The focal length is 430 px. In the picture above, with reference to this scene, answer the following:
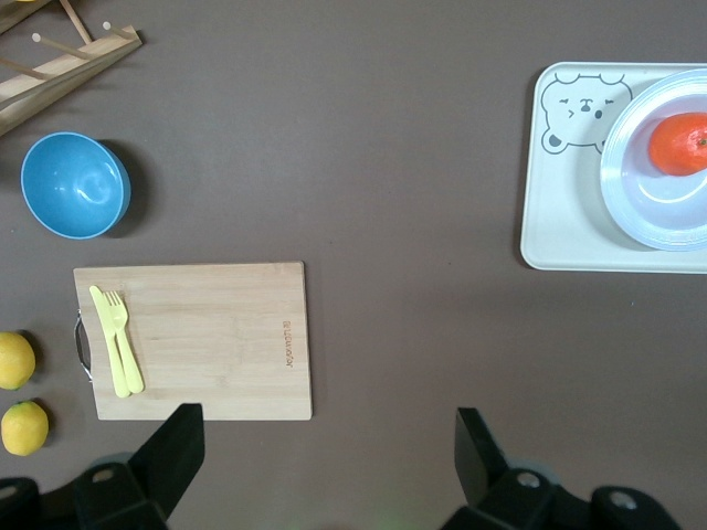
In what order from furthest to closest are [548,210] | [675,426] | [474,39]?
[675,426] > [548,210] > [474,39]

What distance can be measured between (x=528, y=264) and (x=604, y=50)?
286mm

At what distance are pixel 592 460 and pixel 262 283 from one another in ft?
1.836

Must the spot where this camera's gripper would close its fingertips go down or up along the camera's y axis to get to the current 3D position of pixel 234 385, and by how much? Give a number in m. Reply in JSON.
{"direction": "down", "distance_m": 0.109}

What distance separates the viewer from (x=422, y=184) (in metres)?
0.576

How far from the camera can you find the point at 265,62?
21.77 inches

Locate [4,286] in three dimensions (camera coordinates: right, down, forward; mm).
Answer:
(-519, 25, 626)

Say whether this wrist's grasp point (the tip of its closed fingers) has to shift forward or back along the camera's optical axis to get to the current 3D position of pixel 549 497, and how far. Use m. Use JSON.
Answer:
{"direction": "back", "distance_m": 0.063}

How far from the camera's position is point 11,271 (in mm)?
621

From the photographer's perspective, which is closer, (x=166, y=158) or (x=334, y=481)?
(x=166, y=158)

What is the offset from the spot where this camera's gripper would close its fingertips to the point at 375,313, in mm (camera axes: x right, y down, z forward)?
(36, -1, 448)

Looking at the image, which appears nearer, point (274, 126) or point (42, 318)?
point (274, 126)

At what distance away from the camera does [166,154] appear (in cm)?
58.1

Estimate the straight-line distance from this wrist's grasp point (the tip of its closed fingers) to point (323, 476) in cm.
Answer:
56.7

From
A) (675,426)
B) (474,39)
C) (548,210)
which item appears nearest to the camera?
(474,39)

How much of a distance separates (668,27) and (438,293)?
438 mm

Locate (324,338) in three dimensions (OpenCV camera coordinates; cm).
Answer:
(-4.7, 9.9, 62.2)

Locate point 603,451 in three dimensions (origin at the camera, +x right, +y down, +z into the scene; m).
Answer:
(0.371, 0.272, 0.637)

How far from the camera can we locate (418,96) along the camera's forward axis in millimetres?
555

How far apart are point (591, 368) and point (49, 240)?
2.634 feet

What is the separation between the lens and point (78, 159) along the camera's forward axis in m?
0.568

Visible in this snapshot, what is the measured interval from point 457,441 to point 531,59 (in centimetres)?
54.5

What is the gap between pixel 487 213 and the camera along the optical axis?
1.906 ft

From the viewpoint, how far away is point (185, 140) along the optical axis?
577 mm

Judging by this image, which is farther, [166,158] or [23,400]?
[23,400]

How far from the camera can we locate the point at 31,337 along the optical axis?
640mm

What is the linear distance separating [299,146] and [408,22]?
20.7 cm
